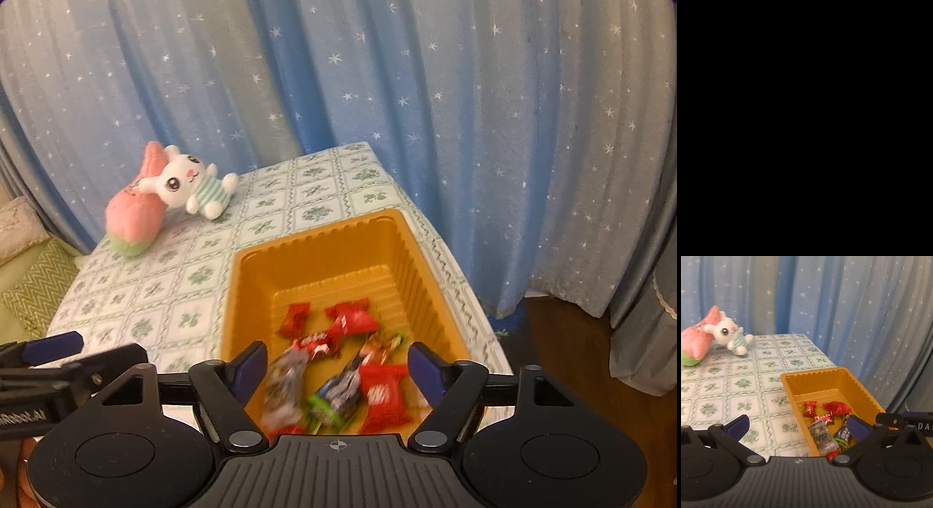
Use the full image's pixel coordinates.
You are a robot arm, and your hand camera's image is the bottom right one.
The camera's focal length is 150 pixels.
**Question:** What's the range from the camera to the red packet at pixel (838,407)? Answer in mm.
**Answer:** 357mm.

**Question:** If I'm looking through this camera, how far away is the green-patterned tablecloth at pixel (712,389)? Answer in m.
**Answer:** 0.374m.

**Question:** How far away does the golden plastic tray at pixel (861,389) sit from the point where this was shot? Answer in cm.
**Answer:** 39.1cm.

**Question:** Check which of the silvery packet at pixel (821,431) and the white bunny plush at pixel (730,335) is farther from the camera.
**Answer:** The white bunny plush.

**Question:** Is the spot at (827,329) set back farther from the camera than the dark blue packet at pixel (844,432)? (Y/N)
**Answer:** Y.

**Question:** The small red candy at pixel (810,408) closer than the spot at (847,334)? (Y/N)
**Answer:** Y.

